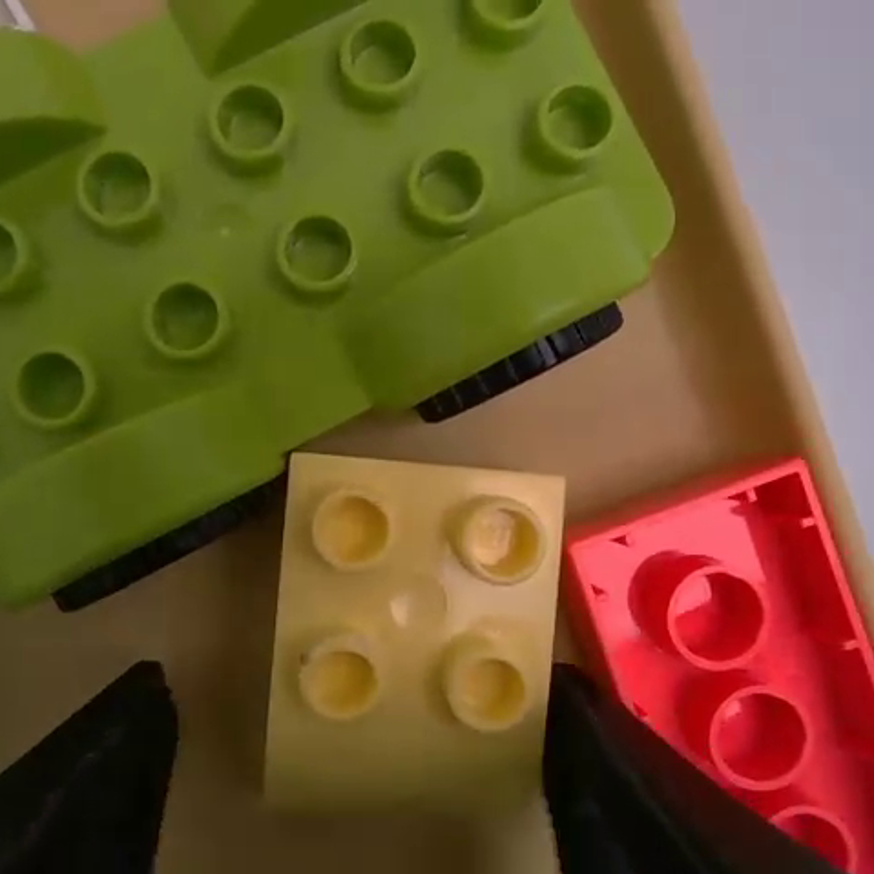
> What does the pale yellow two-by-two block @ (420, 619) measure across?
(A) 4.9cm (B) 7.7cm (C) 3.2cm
C
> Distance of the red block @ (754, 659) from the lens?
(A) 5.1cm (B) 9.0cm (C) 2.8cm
B
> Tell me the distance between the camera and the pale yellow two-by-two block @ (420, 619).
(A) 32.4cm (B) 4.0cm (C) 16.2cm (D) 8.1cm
D
